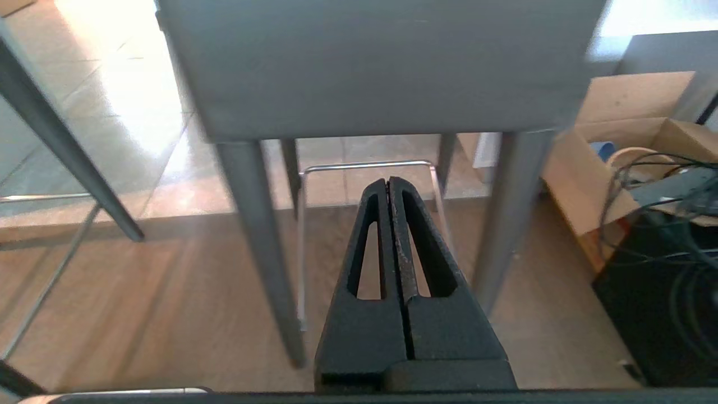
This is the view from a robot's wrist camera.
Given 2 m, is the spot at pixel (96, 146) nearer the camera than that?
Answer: yep
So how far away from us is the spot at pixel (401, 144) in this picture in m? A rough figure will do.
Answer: 1.3 m
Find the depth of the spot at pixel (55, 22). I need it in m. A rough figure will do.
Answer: 2.4 m
